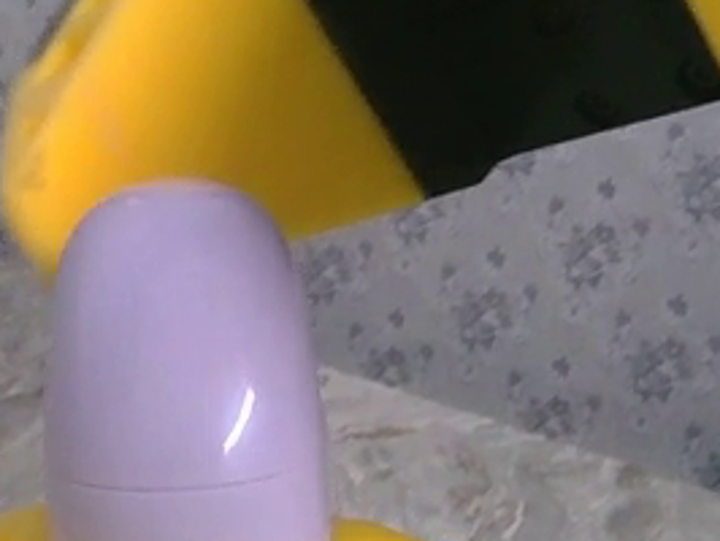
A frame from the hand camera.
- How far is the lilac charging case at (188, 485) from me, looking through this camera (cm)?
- The camera is 6.8 centimetres from the lilac charging case at (188, 485).
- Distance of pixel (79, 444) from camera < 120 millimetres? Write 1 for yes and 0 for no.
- 1
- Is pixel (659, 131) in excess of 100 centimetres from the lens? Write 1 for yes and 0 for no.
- 0
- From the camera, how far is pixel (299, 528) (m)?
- 0.072 metres, roughly.
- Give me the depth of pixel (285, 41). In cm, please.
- Around 14.1 centimetres.
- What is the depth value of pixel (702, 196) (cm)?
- I'd say 69.1 centimetres.
